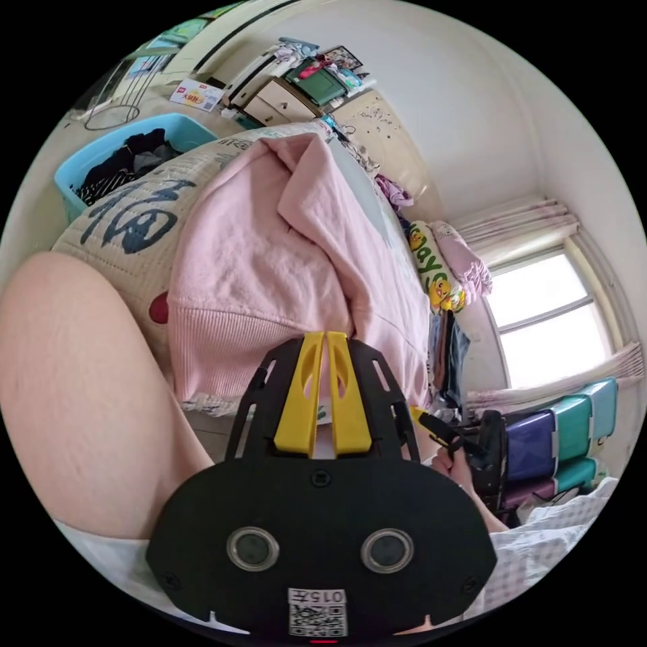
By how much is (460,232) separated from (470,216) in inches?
17.94

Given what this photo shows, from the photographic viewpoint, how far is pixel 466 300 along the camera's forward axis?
140.3 cm

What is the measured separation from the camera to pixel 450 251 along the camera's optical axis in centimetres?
131.2

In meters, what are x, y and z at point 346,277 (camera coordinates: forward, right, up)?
(0.208, 0.023, 0.058)

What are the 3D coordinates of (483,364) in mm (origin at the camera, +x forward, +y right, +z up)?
(1356, 1429, -321)

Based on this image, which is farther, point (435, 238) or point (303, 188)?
point (435, 238)

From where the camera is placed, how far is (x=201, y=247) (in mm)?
107

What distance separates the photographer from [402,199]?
164.0cm

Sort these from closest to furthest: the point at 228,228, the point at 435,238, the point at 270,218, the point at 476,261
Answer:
the point at 228,228
the point at 270,218
the point at 476,261
the point at 435,238

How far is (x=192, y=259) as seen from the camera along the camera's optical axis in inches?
3.96

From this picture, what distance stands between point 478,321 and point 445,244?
82.2 centimetres

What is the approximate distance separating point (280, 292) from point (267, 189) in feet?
0.461

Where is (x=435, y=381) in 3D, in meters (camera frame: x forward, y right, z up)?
(0.656, 0.425, -0.204)

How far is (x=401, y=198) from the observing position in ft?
5.367

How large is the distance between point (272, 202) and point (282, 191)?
1.49 inches

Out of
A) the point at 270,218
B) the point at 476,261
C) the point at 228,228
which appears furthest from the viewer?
the point at 476,261

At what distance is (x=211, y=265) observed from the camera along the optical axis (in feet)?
0.370

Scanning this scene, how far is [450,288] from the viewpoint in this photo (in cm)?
127.0

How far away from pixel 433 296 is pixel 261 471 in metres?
1.619

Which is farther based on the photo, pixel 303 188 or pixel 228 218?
pixel 303 188

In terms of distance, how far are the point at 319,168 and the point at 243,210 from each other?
130 millimetres

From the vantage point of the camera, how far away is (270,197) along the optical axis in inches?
7.09

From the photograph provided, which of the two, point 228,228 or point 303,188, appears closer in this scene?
point 228,228
